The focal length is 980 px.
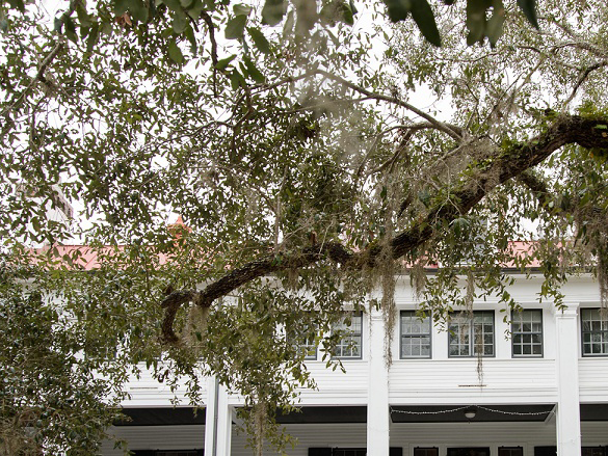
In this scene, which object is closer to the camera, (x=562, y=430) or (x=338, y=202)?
(x=338, y=202)

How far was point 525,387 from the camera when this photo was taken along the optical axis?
20398 mm

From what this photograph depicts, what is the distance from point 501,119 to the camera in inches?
368

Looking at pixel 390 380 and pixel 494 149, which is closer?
pixel 494 149

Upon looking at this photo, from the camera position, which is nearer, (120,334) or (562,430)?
(120,334)

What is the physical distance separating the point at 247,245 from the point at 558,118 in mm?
3331

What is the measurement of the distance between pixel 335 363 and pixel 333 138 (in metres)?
3.17

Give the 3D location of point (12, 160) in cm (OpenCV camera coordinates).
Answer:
(-259, -59, 913)

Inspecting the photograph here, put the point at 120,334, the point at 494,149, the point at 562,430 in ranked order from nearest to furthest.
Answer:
the point at 494,149
the point at 120,334
the point at 562,430

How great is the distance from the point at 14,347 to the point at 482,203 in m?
5.32

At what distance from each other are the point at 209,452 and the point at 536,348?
7.49 m

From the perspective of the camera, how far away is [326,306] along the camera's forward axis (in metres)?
10.2

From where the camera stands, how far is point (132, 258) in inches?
402

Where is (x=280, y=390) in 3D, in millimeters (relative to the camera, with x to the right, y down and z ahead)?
(-270, 1842, 11074)

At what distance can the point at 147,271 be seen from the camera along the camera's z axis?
10362 millimetres

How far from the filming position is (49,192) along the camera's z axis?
9153 mm

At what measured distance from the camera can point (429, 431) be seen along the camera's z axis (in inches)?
908

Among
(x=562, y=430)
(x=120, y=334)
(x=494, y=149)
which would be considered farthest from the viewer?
(x=562, y=430)

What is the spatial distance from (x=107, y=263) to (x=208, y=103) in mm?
2238

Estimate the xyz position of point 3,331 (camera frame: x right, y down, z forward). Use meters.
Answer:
(-3.22, 1.13, 10.83)

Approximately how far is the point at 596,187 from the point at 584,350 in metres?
12.7

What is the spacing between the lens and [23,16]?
8.83m

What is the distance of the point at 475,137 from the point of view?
28.9ft
